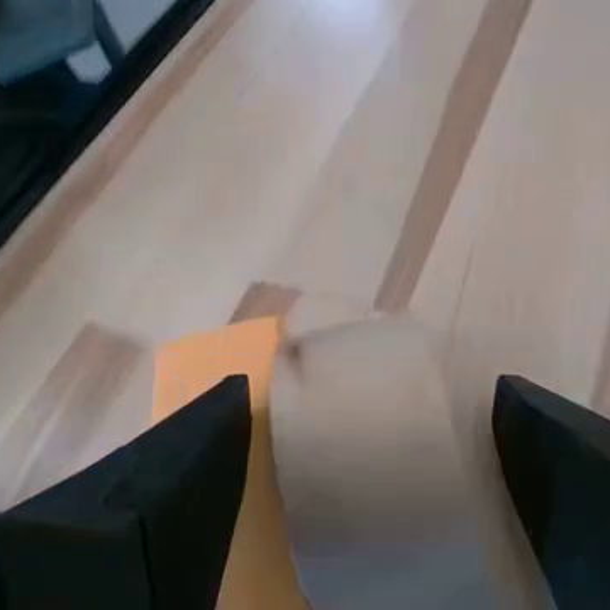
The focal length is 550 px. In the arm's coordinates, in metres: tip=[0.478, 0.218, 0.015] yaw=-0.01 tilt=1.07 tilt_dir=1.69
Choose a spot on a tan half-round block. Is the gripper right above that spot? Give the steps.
Tan half-round block: pixel (370, 431)
Where the gripper would land: (373, 402)
Gap right in the picture ≈ 0.000 m
Gap up in the picture ≈ -0.010 m
Picture right, in the arm's axes = (cos(yaw), sin(yaw)) = (cos(-0.01), sin(-0.01)) = (1.000, -0.010)
Picture up, in the arm's axes = (-sin(yaw), cos(yaw)) = (0.010, 1.000)
Move = gap right * picture right + gap up * picture up = 0.000 * (1.000, -0.010) + (-0.010) * (0.010, 1.000) = (0.000, -0.010) m
Goal = tip + move = (0.478, 0.218) + (0.000, -0.010) = (0.478, 0.208) m
Distance to move = sqrt(0.000^2 + (-0.010)^2) = 0.010 m
Lined up (within 0.02 m)? 0.010 < 0.02, so yes
